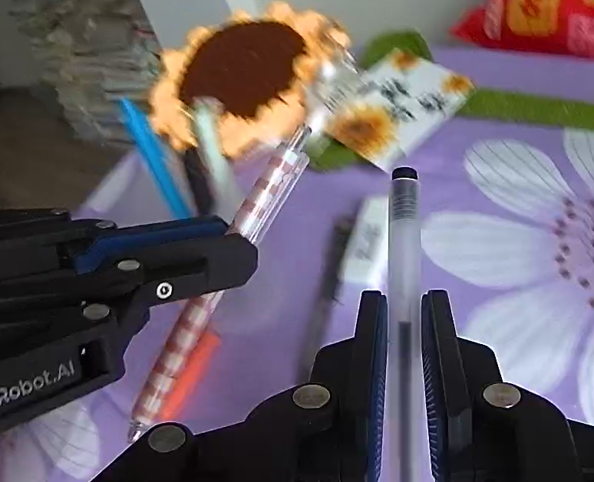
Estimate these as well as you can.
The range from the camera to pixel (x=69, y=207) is 1484 mm.
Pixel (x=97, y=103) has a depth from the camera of 1437 mm.
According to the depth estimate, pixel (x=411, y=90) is 354 mm from the camera.
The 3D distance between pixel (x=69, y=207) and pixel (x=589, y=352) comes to 1586 mm.
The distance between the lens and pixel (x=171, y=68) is 465 mm.
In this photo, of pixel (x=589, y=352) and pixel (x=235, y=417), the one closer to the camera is pixel (x=589, y=352).
